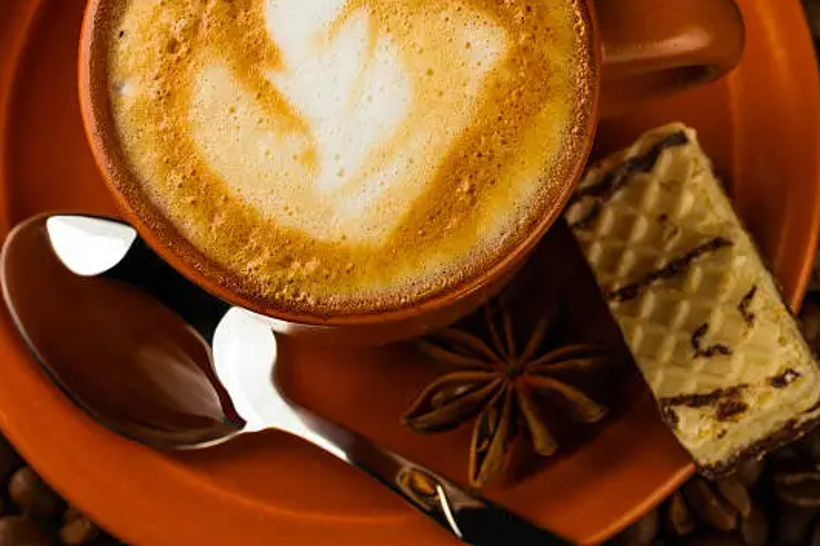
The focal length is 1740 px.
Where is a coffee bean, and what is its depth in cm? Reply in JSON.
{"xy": [808, 488], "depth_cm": 28.4}
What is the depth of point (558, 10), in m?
0.216
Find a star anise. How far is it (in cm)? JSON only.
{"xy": [504, 387], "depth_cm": 26.5}
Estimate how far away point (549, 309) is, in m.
0.260
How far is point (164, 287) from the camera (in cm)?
25.3
